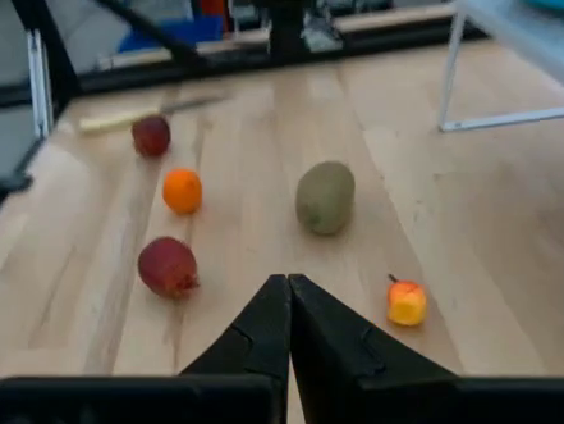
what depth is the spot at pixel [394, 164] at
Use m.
Approx. 0.435 m.

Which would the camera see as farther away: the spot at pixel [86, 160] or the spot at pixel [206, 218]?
The spot at pixel [86, 160].

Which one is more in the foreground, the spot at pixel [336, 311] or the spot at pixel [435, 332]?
The spot at pixel [336, 311].

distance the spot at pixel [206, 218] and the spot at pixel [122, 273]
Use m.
Approx. 0.094 m.

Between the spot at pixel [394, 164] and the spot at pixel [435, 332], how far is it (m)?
Approx. 0.197 m.

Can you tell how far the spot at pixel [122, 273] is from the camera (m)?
Approx. 0.351 m.

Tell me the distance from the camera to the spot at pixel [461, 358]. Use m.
Approx. 0.272 m.

